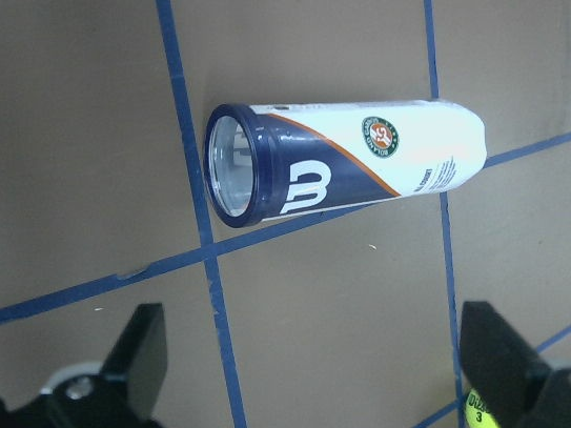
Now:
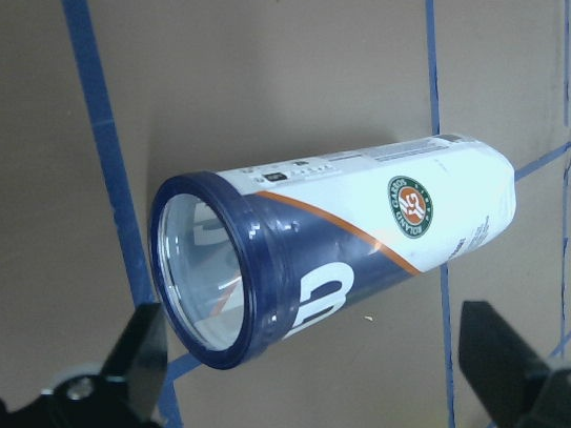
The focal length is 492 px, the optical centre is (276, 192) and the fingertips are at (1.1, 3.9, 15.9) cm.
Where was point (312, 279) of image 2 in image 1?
[298, 167]
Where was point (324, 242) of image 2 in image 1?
[307, 146]
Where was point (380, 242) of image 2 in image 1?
[351, 154]
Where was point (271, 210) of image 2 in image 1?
[274, 124]
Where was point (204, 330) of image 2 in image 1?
[233, 208]
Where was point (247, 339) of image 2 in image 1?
[252, 205]
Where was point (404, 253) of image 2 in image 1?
[372, 167]
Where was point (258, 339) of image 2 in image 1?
[260, 201]
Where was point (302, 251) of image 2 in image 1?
[292, 149]
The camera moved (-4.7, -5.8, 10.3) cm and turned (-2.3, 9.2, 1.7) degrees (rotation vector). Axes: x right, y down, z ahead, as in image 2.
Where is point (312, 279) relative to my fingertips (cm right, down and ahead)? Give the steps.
Same point in image 1: (298, 167)
Lens distortion: small
With the camera's turn undone = (298, 167) rotated by (2.3, -9.2, -1.7) degrees = (218, 147)
Parallax in y = 147 - 279 = -132 px
Pixels from centre = 147 - 192 = -45 px
Depth = (focal length × move down - pixels from centre × move ahead) / parallax = (492 × (-5.8) - (-45) × 10.3) / (-132) = (-2853.6 - (-463.5)) / (-132) = -2390.1 / (-132) = 18.1 cm
Right of the camera = (x - centre x) × depth / focal length = (312 - 276) × 18.1 / 492 = 1.3 cm
Down from the camera = (y - centre y) × depth / focal length = (279 - 192) × 18.1 / 492 = 3.2 cm
Offset = (right, down, depth) - fingertips = (1.3, 3.2, 18.1) - (1.1, 3.9, 15.9) = (0.2, -0.7, 2.2) cm
Between the fingers? no
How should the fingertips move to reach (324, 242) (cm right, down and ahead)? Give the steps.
Same point in image 1: (307, 146)
Lens distortion: small
With the camera's turn undone = (307, 146) rotated by (2.3, -9.2, -1.7) degrees = (226, 126)
Parallax in y = 126 - 242 = -116 px
Pixels from centre = 126 - 192 = -66 px
Depth = (focal length × move down - pixels from centre × move ahead) / parallax = (492 × (-5.8) - (-66) × 10.3) / (-116) = (-2853.6 - (-679.8)) / (-116) = -2173.8 / (-116) = 18.7 cm
Right of the camera = (x - centre x) × depth / focal length = (324 - 276) × 18.7 / 492 = 1.8 cm
Down from the camera = (y - centre y) × depth / focal length = (242 - 192) × 18.7 / 492 = 1.9 cm
Offset = (right, down, depth) - fingertips = (1.8, 1.9, 18.7) - (1.1, 3.9, 15.9) = (0.7, -2.0, 2.8) cm
Between the fingers? no
